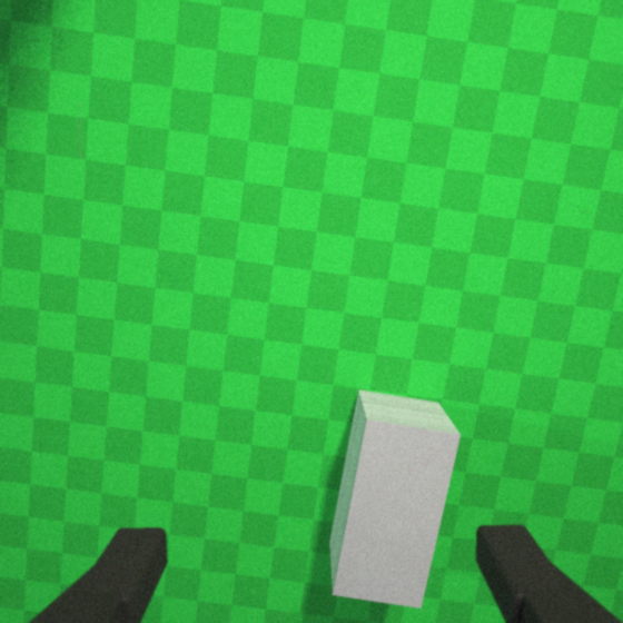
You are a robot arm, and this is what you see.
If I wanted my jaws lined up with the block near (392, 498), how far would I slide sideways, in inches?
That's 1.0 in right.

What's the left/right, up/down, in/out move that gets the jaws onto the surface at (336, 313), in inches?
It needs 0.3 in right, 1.2 in up and 4.0 in forward.

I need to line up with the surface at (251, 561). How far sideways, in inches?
Should be 1.1 in left.

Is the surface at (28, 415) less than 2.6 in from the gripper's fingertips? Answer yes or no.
no

